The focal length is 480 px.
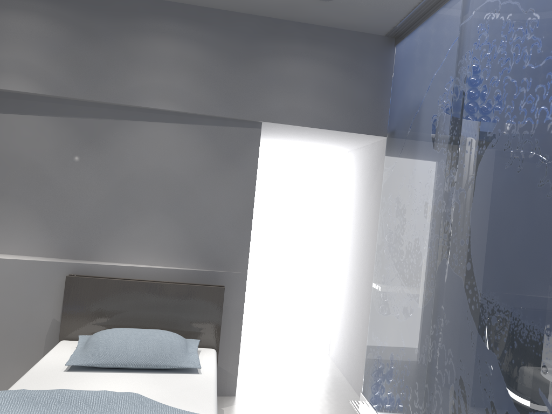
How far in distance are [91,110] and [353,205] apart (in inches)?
91.1

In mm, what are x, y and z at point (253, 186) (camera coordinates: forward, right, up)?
(3466, -166, 147)

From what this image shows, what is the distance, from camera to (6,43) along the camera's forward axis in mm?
3153

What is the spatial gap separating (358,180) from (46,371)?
111 inches

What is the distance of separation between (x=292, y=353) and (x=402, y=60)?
284 cm

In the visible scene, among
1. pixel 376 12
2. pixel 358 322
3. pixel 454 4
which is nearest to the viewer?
pixel 454 4

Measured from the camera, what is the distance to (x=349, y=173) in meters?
4.57

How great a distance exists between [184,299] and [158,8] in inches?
78.9

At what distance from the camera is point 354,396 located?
369 cm

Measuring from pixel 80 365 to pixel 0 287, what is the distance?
963 mm

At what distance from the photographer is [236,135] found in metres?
3.45

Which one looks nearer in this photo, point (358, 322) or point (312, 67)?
point (312, 67)

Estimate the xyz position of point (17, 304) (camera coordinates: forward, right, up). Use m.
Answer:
(3.11, -1.68, -0.64)

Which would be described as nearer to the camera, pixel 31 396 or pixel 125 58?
pixel 31 396

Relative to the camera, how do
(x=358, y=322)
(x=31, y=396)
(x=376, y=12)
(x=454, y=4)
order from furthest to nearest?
(x=358, y=322)
(x=376, y=12)
(x=454, y=4)
(x=31, y=396)

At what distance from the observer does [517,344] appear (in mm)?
1840

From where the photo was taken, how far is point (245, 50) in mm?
3407

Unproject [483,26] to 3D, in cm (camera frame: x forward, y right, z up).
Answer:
(230, 100, 87)

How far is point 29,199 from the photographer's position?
327 centimetres

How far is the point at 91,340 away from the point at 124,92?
1.64 meters

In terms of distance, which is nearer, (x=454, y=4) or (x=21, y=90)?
(x=454, y=4)

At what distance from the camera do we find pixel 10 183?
3254mm

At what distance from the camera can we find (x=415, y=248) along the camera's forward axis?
2889 mm
